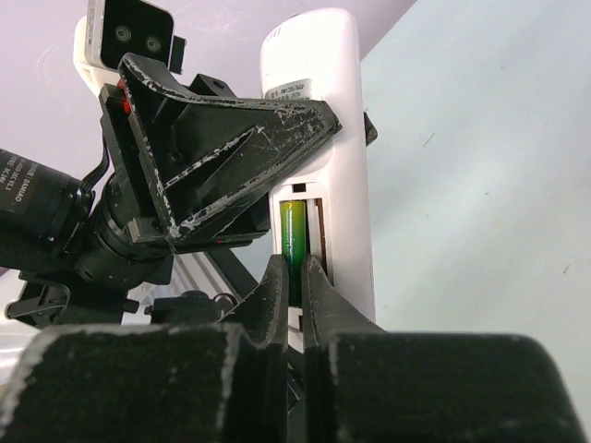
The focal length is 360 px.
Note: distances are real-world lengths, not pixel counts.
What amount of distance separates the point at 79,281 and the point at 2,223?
0.066m

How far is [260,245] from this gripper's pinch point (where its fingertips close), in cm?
43.1

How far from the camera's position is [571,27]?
470 mm

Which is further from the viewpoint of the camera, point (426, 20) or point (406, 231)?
point (426, 20)

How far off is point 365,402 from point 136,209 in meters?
0.164

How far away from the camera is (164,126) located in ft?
0.588

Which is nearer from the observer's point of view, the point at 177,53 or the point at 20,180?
the point at 20,180

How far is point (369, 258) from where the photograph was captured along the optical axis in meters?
0.147

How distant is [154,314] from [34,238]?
0.192m

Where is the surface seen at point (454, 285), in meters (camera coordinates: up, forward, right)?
(-0.067, 0.390, 0.168)

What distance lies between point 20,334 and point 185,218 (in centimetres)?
21.3

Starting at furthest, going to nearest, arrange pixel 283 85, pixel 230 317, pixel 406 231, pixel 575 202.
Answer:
pixel 406 231 → pixel 575 202 → pixel 283 85 → pixel 230 317

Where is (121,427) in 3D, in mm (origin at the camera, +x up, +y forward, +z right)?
(-17, 30, -15)

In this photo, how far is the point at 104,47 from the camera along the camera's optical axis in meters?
0.200

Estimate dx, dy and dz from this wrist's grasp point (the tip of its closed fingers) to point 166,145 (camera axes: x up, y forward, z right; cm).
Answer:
(5.5, 2.7, -6.4)

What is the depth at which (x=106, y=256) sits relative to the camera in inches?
8.81

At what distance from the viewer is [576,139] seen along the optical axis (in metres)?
0.397

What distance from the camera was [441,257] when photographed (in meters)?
0.414

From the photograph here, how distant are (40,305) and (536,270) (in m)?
0.433

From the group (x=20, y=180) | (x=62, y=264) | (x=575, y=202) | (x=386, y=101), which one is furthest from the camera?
(x=386, y=101)

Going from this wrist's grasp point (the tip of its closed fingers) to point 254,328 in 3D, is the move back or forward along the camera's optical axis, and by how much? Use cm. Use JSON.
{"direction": "back", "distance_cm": 7.2}

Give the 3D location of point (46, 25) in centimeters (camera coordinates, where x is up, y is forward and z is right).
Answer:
(24.6, 44.2, -31.3)

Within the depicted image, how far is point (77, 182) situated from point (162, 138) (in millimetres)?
87

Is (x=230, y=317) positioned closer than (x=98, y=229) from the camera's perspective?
Yes

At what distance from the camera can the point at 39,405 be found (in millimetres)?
31

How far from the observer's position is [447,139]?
0.489m

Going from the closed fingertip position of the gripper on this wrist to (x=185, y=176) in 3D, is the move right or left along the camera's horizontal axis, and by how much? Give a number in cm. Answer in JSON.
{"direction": "left", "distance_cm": 5.0}
